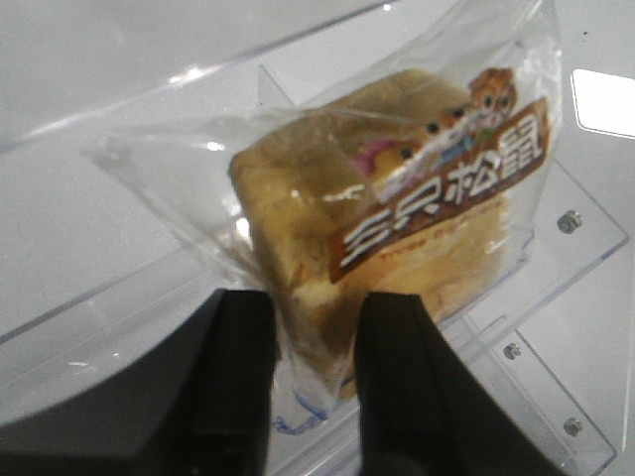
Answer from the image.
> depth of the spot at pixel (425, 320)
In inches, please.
about 4.1 in
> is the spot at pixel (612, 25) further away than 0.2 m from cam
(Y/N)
Y
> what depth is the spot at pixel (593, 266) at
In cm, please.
about 31.8 cm
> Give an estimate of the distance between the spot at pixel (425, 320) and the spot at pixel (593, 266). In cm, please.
about 26.5 cm
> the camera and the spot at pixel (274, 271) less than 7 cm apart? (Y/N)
N
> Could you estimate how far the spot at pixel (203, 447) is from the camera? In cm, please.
about 7.1 cm
